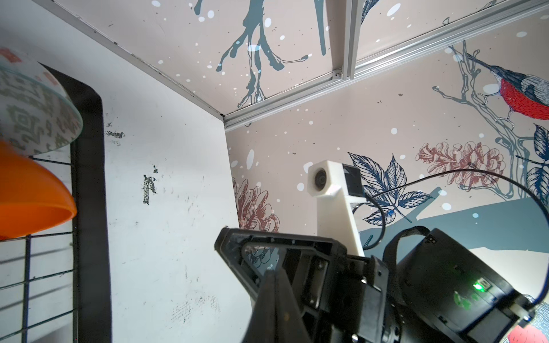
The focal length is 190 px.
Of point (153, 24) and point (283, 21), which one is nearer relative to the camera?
point (153, 24)

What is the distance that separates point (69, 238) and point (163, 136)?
21.5cm

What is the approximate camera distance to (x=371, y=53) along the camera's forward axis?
1.795ft

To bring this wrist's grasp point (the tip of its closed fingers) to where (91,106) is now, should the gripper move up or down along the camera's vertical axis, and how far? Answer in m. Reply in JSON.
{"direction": "up", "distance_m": 0.116}

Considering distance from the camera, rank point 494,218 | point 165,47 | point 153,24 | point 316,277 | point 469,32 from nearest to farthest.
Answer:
point 316,277 < point 153,24 < point 165,47 < point 494,218 < point 469,32

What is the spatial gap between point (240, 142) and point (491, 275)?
2.107 ft

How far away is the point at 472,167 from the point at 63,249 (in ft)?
2.480

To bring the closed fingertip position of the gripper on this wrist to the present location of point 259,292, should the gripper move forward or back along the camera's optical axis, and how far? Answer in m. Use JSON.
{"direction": "back", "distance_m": 0.018}

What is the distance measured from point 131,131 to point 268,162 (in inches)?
15.51

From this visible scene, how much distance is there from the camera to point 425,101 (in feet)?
1.687

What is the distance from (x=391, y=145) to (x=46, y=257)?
66.1 cm

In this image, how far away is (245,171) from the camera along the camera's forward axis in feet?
2.210

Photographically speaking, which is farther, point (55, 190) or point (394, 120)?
point (394, 120)

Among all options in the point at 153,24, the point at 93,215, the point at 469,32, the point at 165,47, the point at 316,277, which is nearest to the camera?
the point at 316,277

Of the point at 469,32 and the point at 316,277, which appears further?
the point at 469,32

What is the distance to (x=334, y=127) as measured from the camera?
1.926 ft

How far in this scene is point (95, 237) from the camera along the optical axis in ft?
0.676

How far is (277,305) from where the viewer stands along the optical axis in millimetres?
69

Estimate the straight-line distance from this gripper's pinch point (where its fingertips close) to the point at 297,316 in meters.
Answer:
0.031

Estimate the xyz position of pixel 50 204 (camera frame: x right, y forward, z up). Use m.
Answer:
(-0.160, 0.138, -0.025)

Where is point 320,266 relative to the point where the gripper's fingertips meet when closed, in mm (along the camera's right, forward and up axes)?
(33, 36, -11)

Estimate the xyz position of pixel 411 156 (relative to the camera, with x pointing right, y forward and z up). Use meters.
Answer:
(0.363, 0.507, 0.027)

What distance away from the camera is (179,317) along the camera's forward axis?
12.74 inches

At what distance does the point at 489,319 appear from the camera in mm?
145

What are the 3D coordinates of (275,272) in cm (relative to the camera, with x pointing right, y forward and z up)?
(0.1, 8.8, -4.5)

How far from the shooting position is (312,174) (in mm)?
195

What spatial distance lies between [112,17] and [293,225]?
58.7 cm
